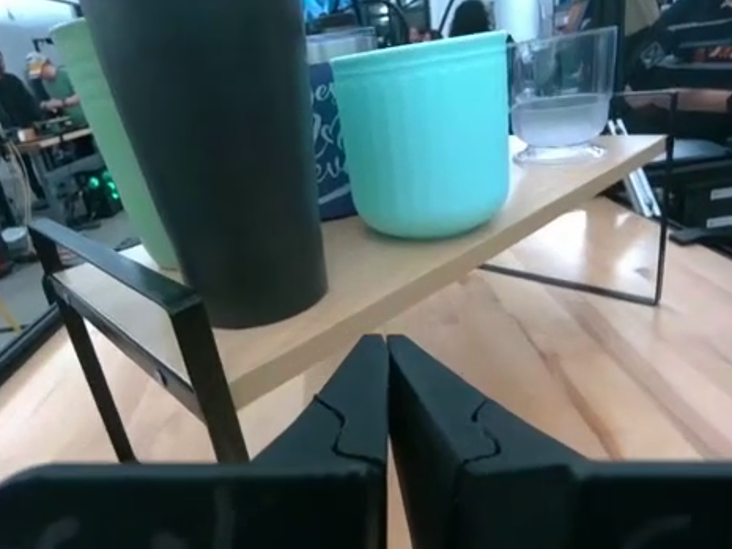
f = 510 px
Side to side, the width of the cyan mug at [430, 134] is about 7.8 cm.
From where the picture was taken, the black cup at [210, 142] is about 17.0 cm away.
